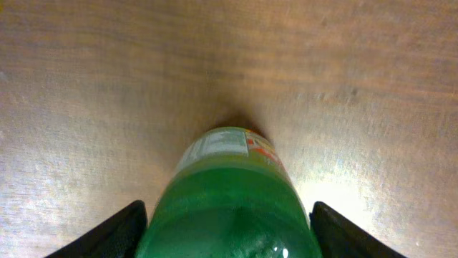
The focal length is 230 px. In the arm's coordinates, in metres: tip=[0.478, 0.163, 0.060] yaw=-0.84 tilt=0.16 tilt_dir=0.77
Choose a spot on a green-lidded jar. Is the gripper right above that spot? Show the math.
Green-lidded jar: at (230, 213)
Spot straight below the gripper: (228, 154)
Gap right in the image ~ 0.001 m
Gap up in the image ~ 0.015 m (measured parallel to the ground, though from here the point appears below the landing spot)
Image right, in the arm's axes = (cos(yaw), sin(yaw)) = (cos(-0.84), sin(-0.84)) = (0.667, -0.745)
Image up, in the arm's axes = (-sin(yaw), cos(yaw)) = (0.745, 0.667)
Move = gap right * image right + gap up * image up = 0.001 * (0.667, -0.745) + 0.015 * (0.745, 0.667) = (0.012, 0.009) m
Goal = tip + move = (0.478, 0.163) + (0.012, 0.009) = (0.490, 0.172) m
Distance to move = sqrt(0.012**2 + 0.009**2) = 0.015 m
Lined up (within 0.02 m)? 0.015 < 0.02, so yes
